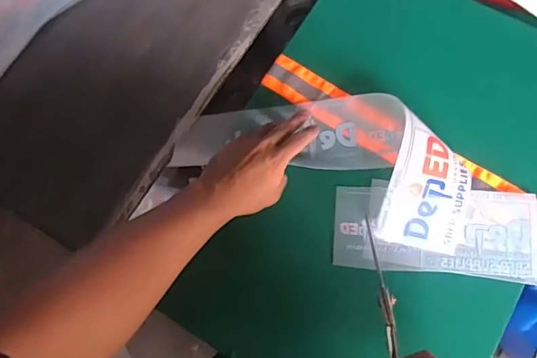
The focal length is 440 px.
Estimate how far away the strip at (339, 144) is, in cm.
53.9
